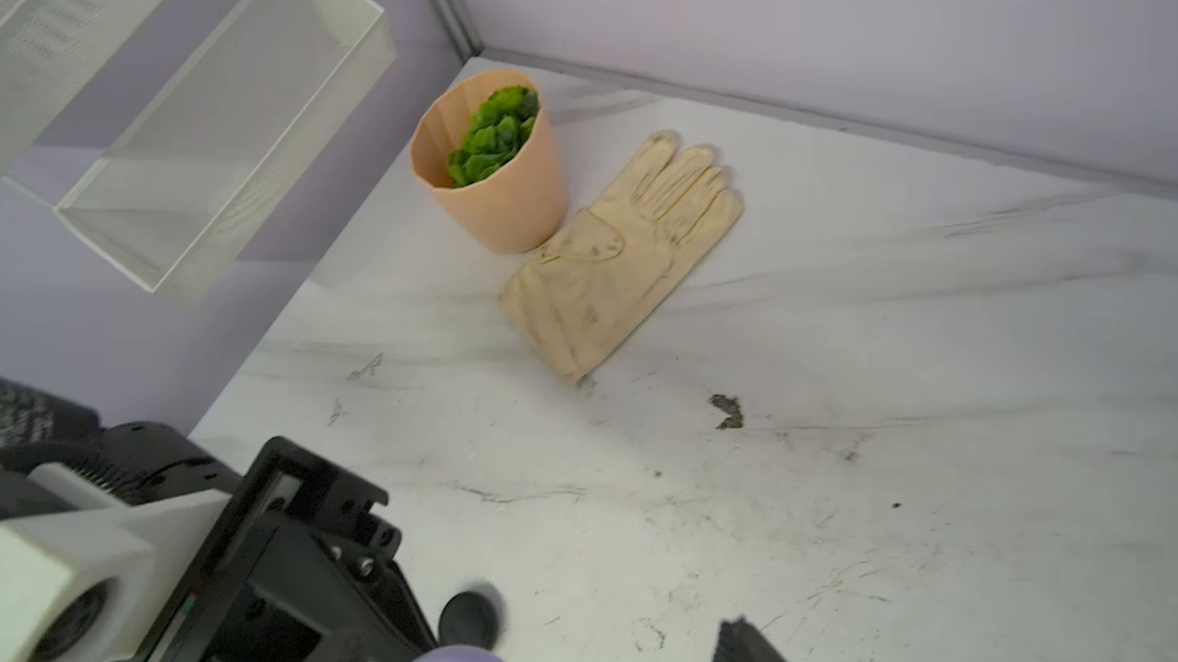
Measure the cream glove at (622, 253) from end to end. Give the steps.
Physical size: about 24.2 cm
Edges: (532, 344), (715, 160)
Size in the image = sqrt((715 - 532)^2 + (344 - 160)^2) = 260 px
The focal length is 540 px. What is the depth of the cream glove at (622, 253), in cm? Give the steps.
Distance = focal length * physical size / size in the image = 540 * 24.2 / 260 = 50.3 cm
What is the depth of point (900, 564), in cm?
35.3
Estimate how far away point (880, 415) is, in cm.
39.2
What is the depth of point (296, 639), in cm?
19.6
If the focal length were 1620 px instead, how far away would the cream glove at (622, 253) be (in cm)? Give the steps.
Distance = focal length * physical size / size in the image = 1620 * 24.2 / 260 = 150.8 cm
